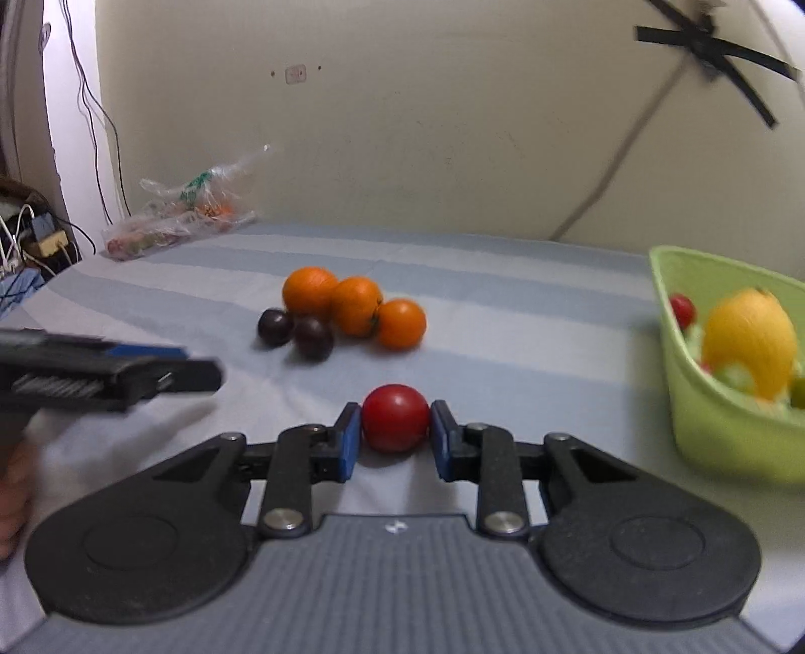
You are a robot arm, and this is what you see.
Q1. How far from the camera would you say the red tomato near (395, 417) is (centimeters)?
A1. The depth is 12.7 cm.

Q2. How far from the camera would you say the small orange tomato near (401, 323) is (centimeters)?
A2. The depth is 21.0 cm.

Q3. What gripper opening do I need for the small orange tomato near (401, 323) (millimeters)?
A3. About 29 mm, judging by the image.

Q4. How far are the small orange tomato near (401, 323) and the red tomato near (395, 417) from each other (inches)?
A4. Looks like 3.5 in.

